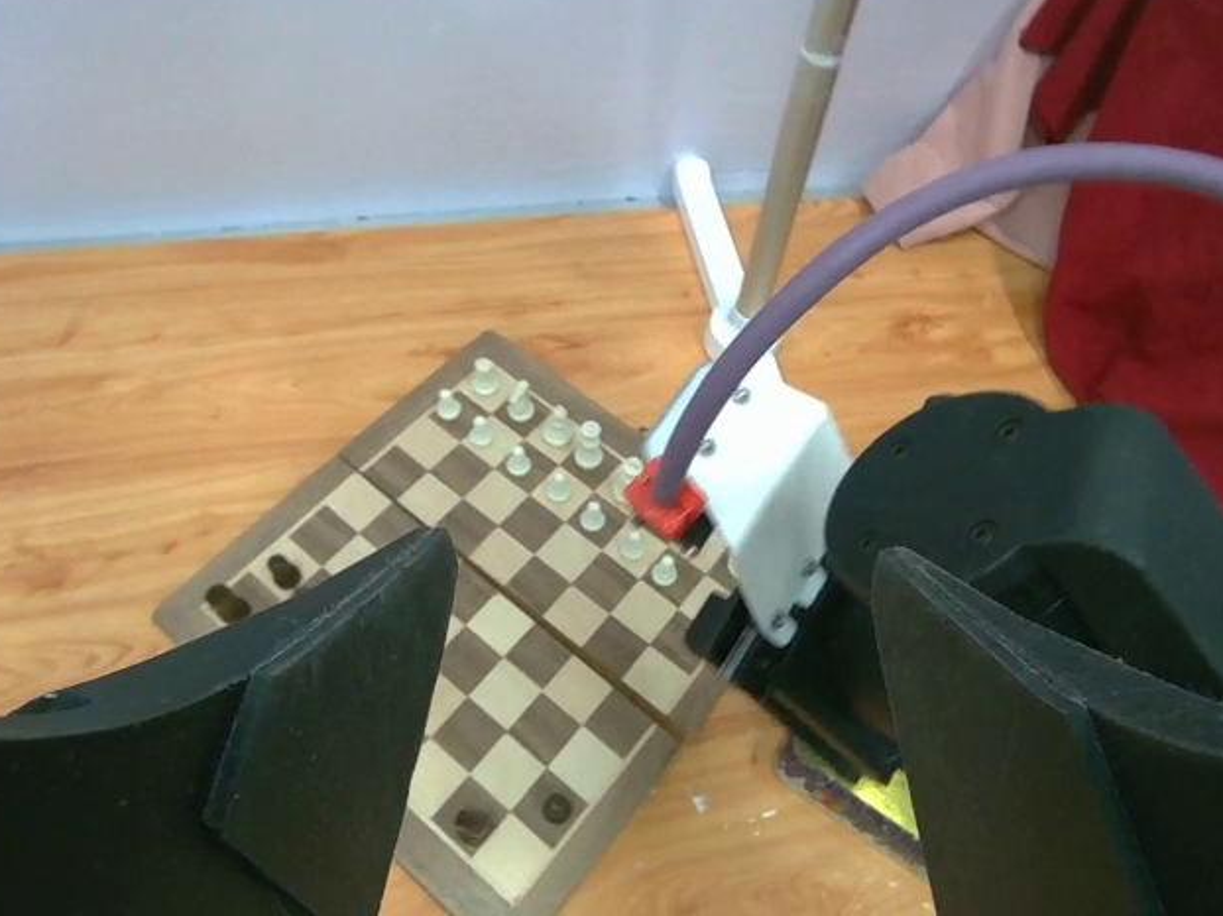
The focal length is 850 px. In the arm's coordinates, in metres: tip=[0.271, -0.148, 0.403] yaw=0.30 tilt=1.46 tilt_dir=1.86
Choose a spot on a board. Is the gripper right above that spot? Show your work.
Board: pixel (577, 688)
Going straight down, the gripper lands at: (590, 863)
Offset right in the picture: about -0.014 m
Offset up in the picture: about 0.092 m
Picture right, in the arm's axes = (cos(yaw), sin(yaw)) = (cos(0.30), sin(0.30)) = (0.955, 0.296)
Picture up, in the arm's axes = (-sin(yaw), cos(yaw)) = (-0.296, 0.955)
Move = offset right * picture right + offset up * picture up = -0.014 * (0.955, 0.296) + 0.092 * (-0.296, 0.955) = (-0.041, 0.084) m
Target = tip + move = (0.271, -0.148) + (-0.041, 0.084) = (0.230, -0.064) m
Distance to move = sqrt((-0.041)^2 + 0.084^2) = 0.093 m
Lined up (within 0.02 m)? 0.093 >= 0.02, so no
